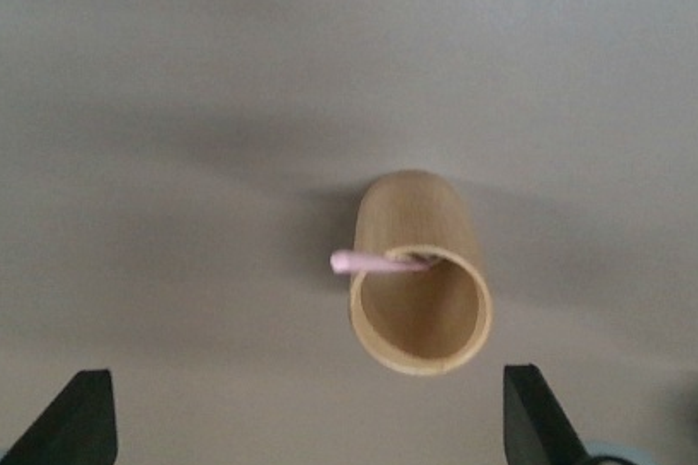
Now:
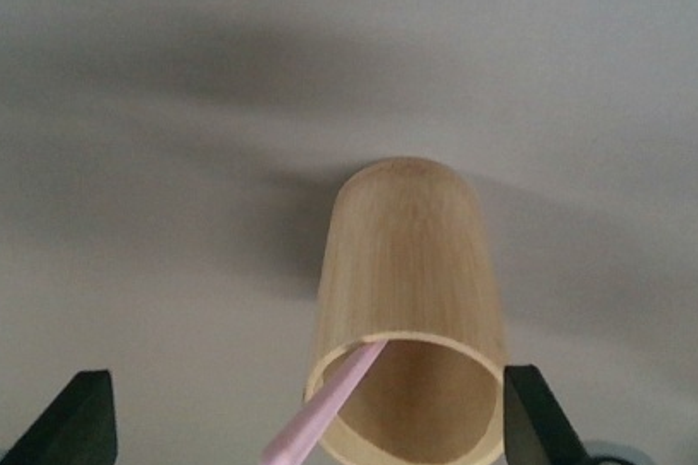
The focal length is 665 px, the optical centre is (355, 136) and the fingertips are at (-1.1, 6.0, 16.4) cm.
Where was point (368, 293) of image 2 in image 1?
[387, 239]
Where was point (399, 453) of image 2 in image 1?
[417, 354]
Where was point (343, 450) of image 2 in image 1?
[375, 348]
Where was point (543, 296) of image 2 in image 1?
[519, 272]
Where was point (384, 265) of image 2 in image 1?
[394, 219]
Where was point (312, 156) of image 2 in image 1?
[332, 177]
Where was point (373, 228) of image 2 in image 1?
[387, 206]
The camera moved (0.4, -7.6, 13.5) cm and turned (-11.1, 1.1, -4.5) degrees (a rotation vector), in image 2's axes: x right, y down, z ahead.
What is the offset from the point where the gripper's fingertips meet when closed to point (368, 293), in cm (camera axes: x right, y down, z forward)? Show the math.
Same point in image 1: (387, 239)
Lens distortion: small
Without the rotation = (387, 239) rotated by (11.1, -1.1, 4.5) degrees = (371, 111)
Shift in y = 111 - 293 = -182 px
Pixels from centre = 111 - 136 = -25 px
Depth = (focal length · move down - pixels from centre · move ahead) / shift = (665 · (-7.6) - (-25) · 13.5) / (-182) = (-5054 - (-337.5)) / (-182) = -4716.5 / (-182) = 25.9 cm
Right of the camera = (x - centre x) · depth / focal length = (368 - 355) · 25.9 / 665 = 0.5 cm
Down from the camera = (y - centre y) · depth / focal length = (293 - 136) · 25.9 / 665 = 6.1 cm
From the fingertips = (right, down, depth) - fingertips = (0.5, 6.1, 25.9) - (-1.1, 6.0, 16.4) = (1.6, 0.1, 9.5) cm
Between the fingers? no
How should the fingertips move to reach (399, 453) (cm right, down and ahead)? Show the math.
Same point in image 1: (417, 354)
Lens distortion: small
Without the rotation = (417, 354) rotated by (11.1, -1.1, 4.5) degrees = (390, 222)
Shift in y = 222 - 453 = -231 px
Pixels from centre = 222 - 136 = 86 px
Depth = (focal length · move down - pixels from centre · move ahead) / shift = (665 · (-7.6) - 86 · 13.5) / (-231) = (-5054 - 1161) / (-231) = -6215 / (-231) = 26.9 cm
Right of the camera ≈ 1.8 cm
Down from the camera ≈ 13.0 cm
From the fingertips = (right, down, depth) - fingertips = (1.8, 13.0, 26.9) - (-1.1, 6.0, 16.4) = (2.9, 7.0, 10.5) cm
Between the fingers? no
